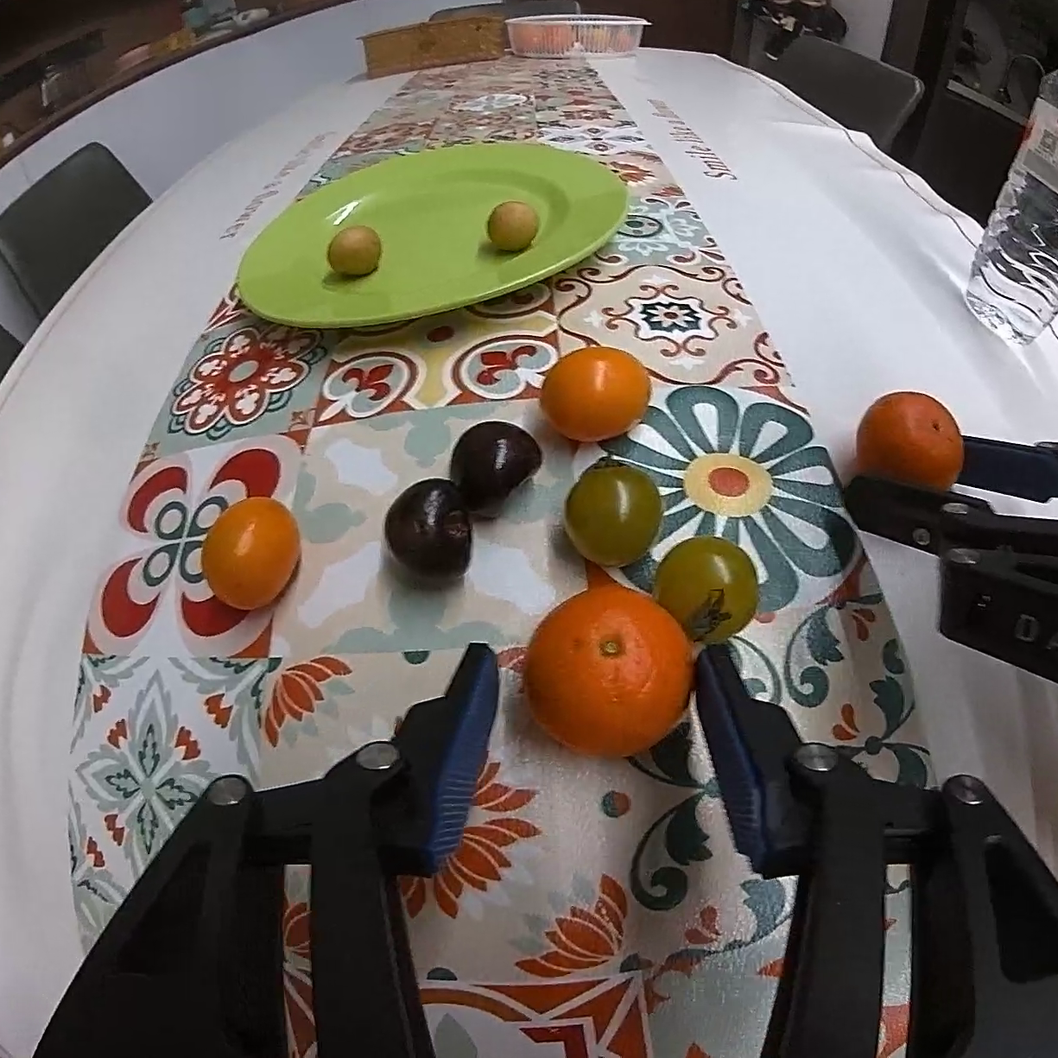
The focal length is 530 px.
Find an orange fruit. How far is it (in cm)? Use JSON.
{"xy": [609, 666], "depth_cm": 10.6}
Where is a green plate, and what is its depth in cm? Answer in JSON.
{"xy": [427, 205], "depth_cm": 27.1}
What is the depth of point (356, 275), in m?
0.225
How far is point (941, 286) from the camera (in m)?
0.262
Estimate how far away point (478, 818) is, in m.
0.115
